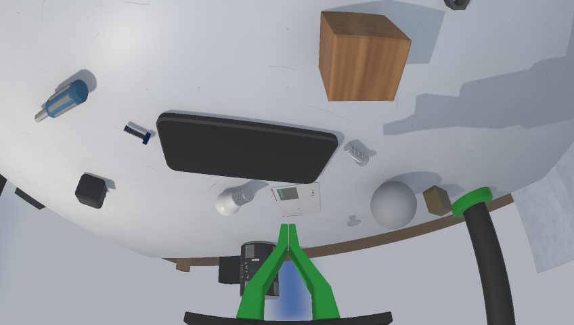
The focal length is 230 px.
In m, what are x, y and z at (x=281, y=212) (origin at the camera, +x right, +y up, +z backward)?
(-0.007, -0.068, -0.311)

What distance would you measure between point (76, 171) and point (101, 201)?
0.057 metres

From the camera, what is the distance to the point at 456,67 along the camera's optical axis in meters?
0.131

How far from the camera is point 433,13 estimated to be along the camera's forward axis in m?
0.101

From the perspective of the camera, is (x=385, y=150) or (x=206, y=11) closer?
(x=206, y=11)

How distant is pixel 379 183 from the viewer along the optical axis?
263mm

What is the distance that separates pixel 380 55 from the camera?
0.301ft

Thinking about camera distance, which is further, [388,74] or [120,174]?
[120,174]

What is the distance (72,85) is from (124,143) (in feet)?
0.273

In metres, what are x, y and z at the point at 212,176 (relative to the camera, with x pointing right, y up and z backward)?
(-0.078, -0.015, -0.234)

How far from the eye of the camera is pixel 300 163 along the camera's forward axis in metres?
0.208

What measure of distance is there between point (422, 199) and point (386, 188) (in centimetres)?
12.8

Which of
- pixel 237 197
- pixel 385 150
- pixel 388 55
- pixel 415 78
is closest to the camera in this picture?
pixel 388 55

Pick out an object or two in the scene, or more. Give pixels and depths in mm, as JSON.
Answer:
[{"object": "phone", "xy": [244, 148], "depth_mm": 187}, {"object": "ball", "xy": [393, 204], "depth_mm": 224}, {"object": "bulb", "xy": [233, 200], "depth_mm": 238}, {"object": "card", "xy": [297, 199], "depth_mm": 281}, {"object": "cube", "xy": [361, 56], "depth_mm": 93}, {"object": "bolt", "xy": [359, 156], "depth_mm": 201}]

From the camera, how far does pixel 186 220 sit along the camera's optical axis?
1.092 ft

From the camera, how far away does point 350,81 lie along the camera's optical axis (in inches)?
4.11

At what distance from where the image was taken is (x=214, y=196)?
0.881ft

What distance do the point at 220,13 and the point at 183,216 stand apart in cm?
29.5
